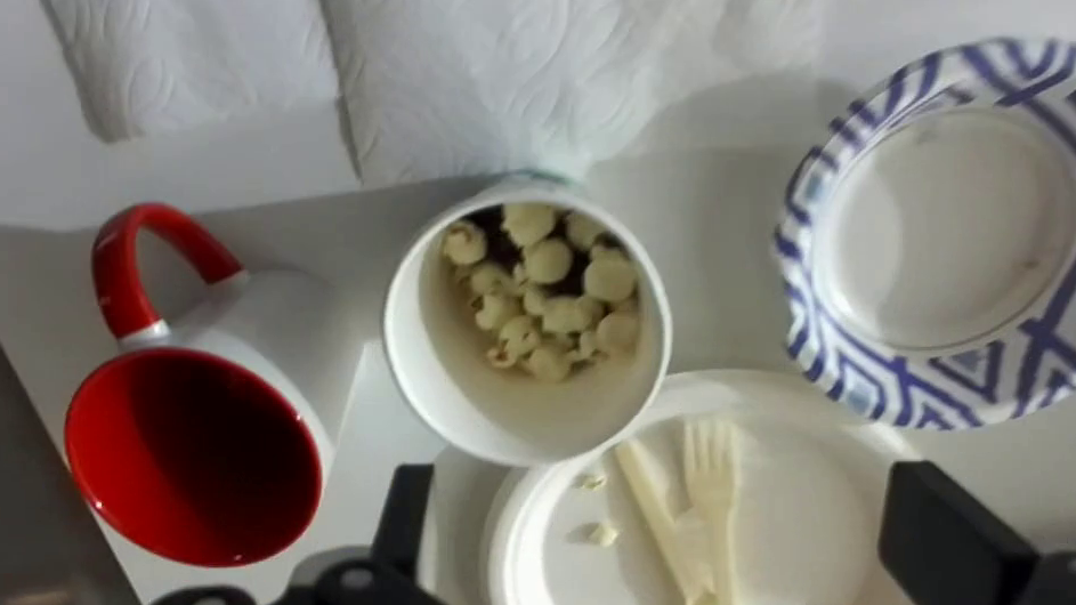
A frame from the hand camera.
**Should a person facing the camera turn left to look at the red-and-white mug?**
no

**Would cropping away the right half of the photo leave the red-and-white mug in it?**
yes

